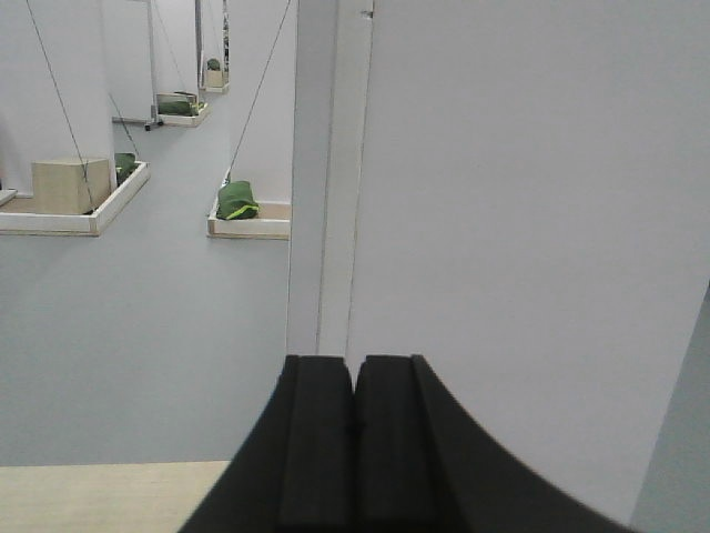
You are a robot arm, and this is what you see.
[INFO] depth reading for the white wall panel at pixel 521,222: 21.9 in
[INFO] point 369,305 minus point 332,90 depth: 3.9 in
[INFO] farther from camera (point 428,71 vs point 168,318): point 168,318
